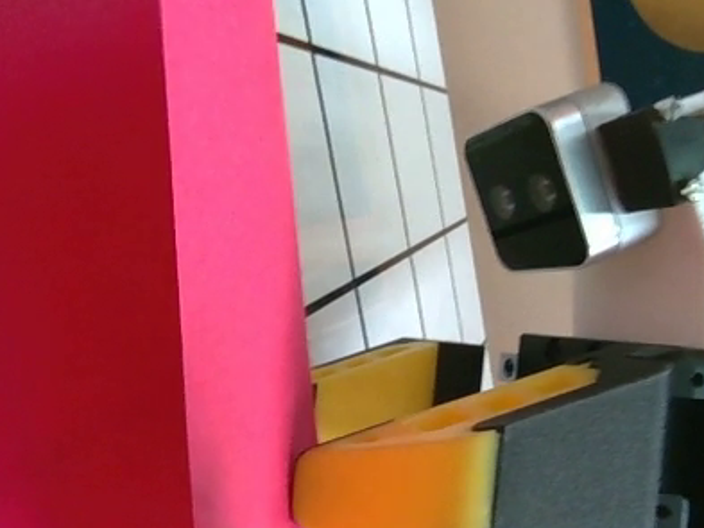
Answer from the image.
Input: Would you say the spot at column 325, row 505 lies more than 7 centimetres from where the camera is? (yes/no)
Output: Yes
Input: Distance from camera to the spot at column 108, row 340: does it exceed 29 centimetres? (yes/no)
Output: No
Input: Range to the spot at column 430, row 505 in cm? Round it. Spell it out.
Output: Twelve centimetres
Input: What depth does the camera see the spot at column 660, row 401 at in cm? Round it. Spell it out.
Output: Thirteen centimetres
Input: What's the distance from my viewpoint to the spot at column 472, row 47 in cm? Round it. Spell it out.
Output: Sixty-four centimetres
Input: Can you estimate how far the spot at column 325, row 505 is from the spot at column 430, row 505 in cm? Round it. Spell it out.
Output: Two centimetres
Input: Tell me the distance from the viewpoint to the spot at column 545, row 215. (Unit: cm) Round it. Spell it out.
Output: Nineteen centimetres
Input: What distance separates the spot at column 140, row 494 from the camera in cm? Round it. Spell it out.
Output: Thirteen centimetres
